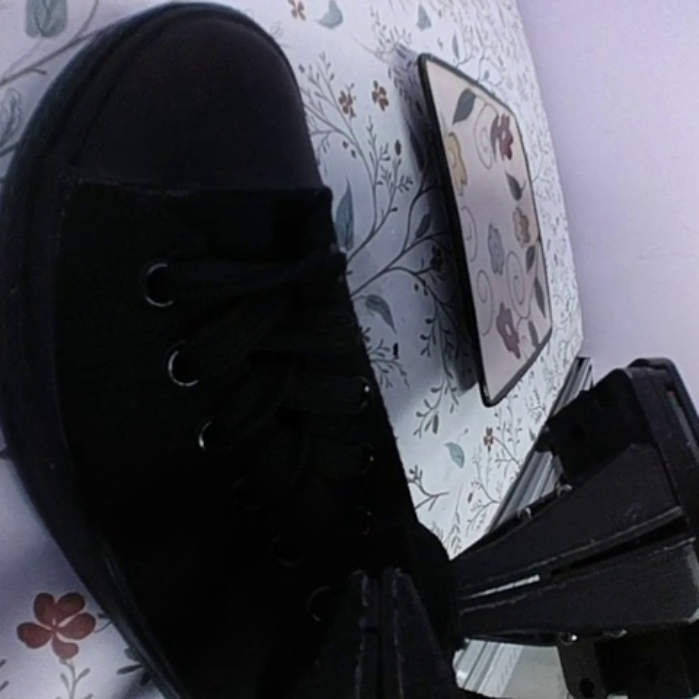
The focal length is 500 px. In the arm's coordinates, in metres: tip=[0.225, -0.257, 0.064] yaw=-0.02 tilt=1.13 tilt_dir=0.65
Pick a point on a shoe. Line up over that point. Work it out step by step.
Shoe: pixel (194, 414)
Spot straight below the gripper: (313, 579)
Offset right in the image: about -0.026 m
Offset up in the image: about 0.036 m
Image right, in the arm's axes = (cos(yaw), sin(yaw)) = (cos(-0.02), sin(-0.02)) = (1.000, -0.020)
Image up, in the arm's axes = (-sin(yaw), cos(yaw)) = (0.020, 1.000)
Move = offset right * image right + offset up * image up = -0.026 * (1.000, -0.020) + 0.036 * (0.020, 1.000) = (-0.025, 0.037) m
Target = tip + move = (0.225, -0.257) + (-0.025, 0.037) = (0.200, -0.220) m
Length of the move = sqrt((-0.025)^2 + 0.037^2) = 0.045 m
Lined up before moving (within 0.02 m)? 0.045 >= 0.02, so no
